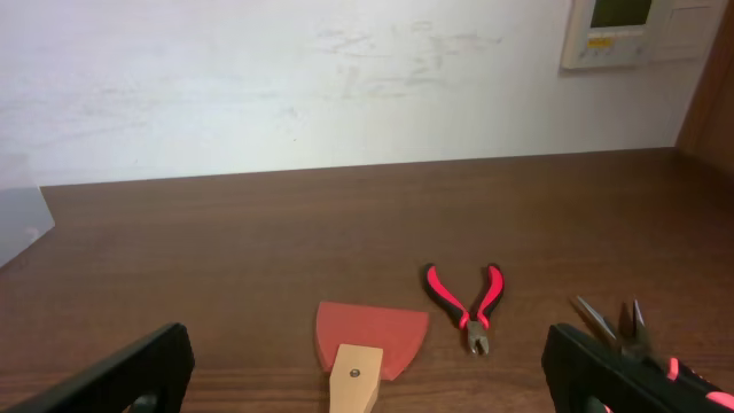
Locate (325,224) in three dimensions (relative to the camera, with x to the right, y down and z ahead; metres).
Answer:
(-0.049, 0.024, 0.473)

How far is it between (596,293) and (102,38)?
69.4cm

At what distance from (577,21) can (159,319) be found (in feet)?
2.14

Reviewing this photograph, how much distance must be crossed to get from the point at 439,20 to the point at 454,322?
0.43 metres

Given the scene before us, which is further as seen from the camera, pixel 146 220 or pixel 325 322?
pixel 146 220

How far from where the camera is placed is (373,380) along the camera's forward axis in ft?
0.85

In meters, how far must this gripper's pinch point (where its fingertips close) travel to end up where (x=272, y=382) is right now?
0.22

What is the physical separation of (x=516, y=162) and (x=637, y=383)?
1.967 feet

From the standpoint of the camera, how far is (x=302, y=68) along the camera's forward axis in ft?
1.83

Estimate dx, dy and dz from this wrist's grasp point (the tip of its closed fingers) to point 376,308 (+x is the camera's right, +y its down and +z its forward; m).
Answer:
(0.012, 0.057, 0.239)

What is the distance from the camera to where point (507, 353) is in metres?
0.29

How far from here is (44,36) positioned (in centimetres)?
51.9

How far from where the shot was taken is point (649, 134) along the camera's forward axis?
0.64 m

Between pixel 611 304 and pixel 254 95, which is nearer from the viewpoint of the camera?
pixel 611 304

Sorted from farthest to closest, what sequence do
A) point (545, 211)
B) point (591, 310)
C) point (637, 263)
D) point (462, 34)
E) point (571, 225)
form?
point (462, 34)
point (545, 211)
point (571, 225)
point (637, 263)
point (591, 310)

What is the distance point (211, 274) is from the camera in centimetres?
39.5

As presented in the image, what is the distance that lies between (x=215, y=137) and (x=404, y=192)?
1.043 feet

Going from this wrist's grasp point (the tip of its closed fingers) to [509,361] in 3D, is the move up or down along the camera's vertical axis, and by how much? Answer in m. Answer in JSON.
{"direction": "down", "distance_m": 0.086}

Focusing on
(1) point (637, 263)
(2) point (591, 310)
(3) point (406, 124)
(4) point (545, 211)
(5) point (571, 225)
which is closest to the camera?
(2) point (591, 310)

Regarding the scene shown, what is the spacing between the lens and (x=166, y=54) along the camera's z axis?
1.766 feet

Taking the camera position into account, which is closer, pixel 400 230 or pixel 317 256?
pixel 317 256

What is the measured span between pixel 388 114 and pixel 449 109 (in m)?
0.10

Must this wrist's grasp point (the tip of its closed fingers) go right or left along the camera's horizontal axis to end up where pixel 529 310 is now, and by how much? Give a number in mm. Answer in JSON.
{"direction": "right", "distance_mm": 148}

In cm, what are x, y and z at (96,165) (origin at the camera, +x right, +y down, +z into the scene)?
(-44.2, -6.5, 61.2)

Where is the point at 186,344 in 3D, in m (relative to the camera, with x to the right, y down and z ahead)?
(-0.045, 0.035, 0.093)

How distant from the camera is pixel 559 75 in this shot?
0.58 m

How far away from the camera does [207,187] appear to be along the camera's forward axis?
1.926 feet
